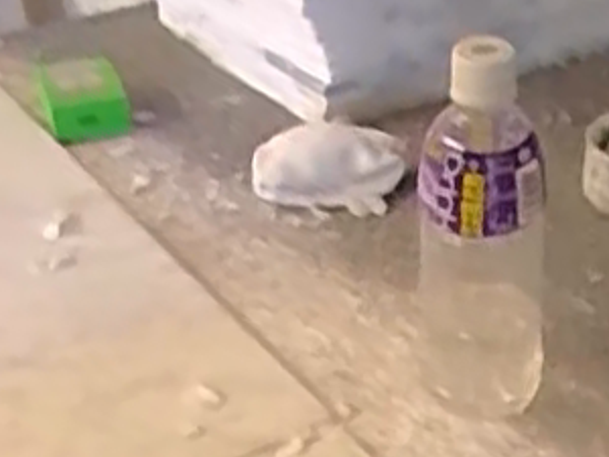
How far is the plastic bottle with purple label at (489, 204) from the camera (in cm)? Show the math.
Edges: (482, 35), (479, 416)
True size ≈ 19.8 cm
Apparent size = sqrt((482 - 479)^2 + (416 - 35)^2) = 381 px
Focal length ≈ 1290 px
Depth = focal length * true size / apparent size = 1290 * 19.8 / 381 = 67.0 cm
